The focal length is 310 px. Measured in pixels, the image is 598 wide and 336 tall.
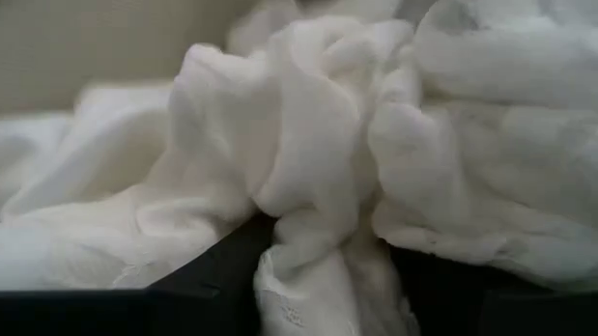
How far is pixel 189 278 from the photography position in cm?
6.2

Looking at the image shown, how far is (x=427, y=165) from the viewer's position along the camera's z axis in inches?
2.81

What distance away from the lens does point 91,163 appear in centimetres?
11.8

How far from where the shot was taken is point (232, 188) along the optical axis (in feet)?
0.314

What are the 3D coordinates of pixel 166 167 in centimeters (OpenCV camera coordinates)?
(-4.4, 0.0, 10.4)

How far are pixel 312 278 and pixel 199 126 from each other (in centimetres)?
5.6

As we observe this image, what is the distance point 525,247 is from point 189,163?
0.093 m

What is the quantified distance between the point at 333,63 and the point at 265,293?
6.4cm

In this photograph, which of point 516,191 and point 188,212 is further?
point 188,212

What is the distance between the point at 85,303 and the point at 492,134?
3.13 inches

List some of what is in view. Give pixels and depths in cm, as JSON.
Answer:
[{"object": "white garment", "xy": [312, 241], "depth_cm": 8.3}]

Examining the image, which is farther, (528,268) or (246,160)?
(246,160)

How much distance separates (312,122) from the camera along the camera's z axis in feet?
0.268

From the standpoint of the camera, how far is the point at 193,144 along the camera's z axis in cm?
9.9

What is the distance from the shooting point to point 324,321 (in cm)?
7.3

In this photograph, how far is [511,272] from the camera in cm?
6.1

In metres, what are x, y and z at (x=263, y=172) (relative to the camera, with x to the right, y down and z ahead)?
(-0.010, 0.001, 0.091)
